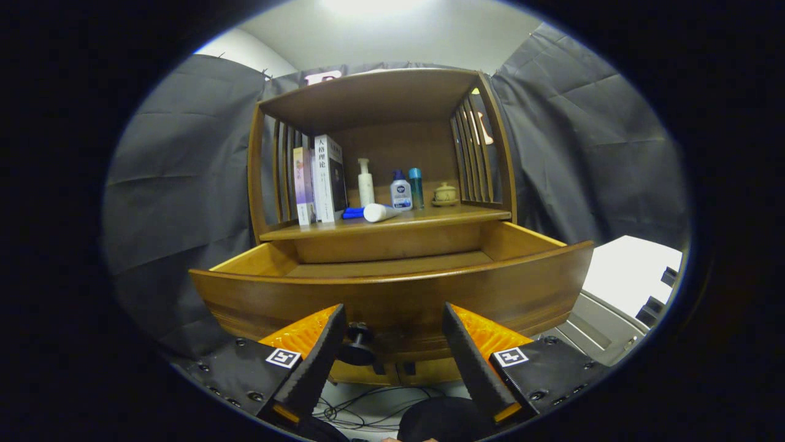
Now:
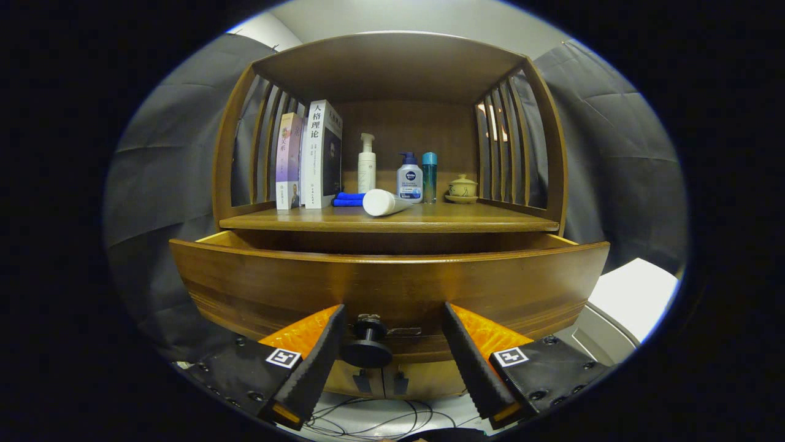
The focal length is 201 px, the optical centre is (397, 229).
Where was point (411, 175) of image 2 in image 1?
[401, 189]
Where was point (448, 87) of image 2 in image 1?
[422, 109]
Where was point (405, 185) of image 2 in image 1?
[397, 197]
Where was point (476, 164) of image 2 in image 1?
[456, 172]
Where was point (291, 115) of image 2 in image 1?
[300, 149]
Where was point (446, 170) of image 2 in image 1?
[431, 180]
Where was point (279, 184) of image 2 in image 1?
[300, 205]
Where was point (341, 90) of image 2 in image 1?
[337, 121]
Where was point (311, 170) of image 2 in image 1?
[323, 193]
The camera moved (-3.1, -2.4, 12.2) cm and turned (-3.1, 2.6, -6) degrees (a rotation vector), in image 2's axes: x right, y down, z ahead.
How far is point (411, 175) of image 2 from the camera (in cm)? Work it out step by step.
In image 1: (401, 189)
Lens distortion: too large to triangulate
Depth by eye ≈ 45.4 cm
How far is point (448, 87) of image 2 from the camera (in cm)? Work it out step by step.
In image 1: (422, 109)
Lens distortion: too large to triangulate
Depth by eye ≈ 40.1 cm
